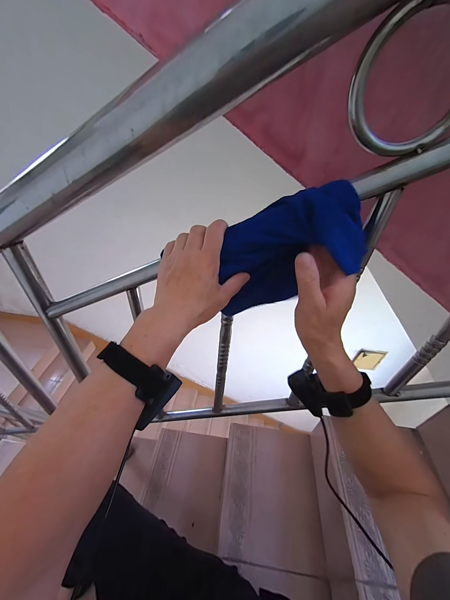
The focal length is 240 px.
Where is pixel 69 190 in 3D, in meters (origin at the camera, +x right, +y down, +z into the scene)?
(-0.193, -0.137, 0.294)

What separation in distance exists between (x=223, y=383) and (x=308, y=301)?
13.84 inches

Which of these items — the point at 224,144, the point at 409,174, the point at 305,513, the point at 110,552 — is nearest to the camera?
the point at 409,174

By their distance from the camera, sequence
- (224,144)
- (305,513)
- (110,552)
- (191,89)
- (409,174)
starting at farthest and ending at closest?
(224,144) > (305,513) > (110,552) > (409,174) > (191,89)

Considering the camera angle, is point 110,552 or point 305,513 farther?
point 305,513

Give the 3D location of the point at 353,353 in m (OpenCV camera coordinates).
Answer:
(1.405, 0.584, 2.579)

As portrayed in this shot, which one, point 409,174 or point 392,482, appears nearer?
point 409,174

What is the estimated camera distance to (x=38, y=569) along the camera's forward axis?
0.546 ft

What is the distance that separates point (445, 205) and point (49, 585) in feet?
2.05

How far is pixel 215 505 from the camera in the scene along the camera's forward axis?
734 millimetres

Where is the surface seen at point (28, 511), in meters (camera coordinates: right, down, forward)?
(-0.139, 0.149, 0.167)

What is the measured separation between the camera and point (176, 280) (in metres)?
0.29

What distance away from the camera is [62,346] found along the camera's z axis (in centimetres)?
51.7

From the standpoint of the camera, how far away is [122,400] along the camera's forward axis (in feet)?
0.74

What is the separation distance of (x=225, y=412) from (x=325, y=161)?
583 mm

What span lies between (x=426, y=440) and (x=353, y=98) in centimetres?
80.3

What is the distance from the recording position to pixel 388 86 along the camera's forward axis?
298mm

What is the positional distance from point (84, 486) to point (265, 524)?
629 mm

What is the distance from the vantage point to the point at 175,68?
20.5 cm

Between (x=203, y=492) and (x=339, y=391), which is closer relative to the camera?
(x=339, y=391)

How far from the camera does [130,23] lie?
0.29 m

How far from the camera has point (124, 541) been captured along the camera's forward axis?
48.8 centimetres

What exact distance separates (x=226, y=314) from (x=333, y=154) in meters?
0.28
